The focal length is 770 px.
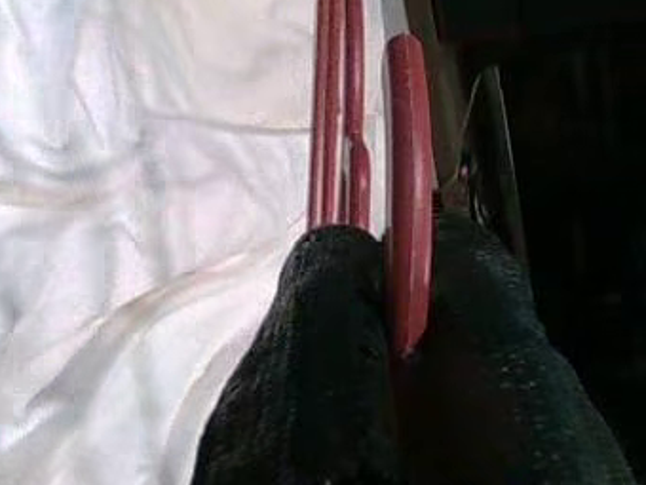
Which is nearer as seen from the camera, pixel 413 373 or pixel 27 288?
pixel 413 373

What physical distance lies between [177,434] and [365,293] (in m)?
0.37

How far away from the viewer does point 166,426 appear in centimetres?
41.0

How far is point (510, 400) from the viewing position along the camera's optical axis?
0.211ft

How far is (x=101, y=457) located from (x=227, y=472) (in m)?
0.32

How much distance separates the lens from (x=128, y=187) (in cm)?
34.9

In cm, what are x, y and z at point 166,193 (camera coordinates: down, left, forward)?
(-2.4, 7.7, 37.3)

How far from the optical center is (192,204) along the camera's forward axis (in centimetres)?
39.1

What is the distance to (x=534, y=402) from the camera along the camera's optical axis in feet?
0.21

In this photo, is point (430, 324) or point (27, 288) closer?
point (430, 324)

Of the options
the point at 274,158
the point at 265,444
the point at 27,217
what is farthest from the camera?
the point at 274,158

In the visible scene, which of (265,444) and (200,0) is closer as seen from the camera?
(265,444)

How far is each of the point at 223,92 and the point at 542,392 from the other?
0.41 metres

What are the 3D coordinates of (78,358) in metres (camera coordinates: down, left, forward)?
(0.050, 0.107, 0.338)

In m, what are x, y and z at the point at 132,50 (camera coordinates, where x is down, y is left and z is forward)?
(-0.096, 0.096, 0.374)

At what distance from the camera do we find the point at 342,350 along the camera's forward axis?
0.219ft

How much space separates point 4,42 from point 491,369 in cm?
25.8

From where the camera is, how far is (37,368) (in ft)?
1.03

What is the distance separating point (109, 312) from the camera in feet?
1.15

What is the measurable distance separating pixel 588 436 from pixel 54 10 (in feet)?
0.94

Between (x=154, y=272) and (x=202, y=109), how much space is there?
11.0cm

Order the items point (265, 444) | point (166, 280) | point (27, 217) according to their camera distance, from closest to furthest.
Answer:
1. point (265, 444)
2. point (27, 217)
3. point (166, 280)

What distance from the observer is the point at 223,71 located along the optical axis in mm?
458
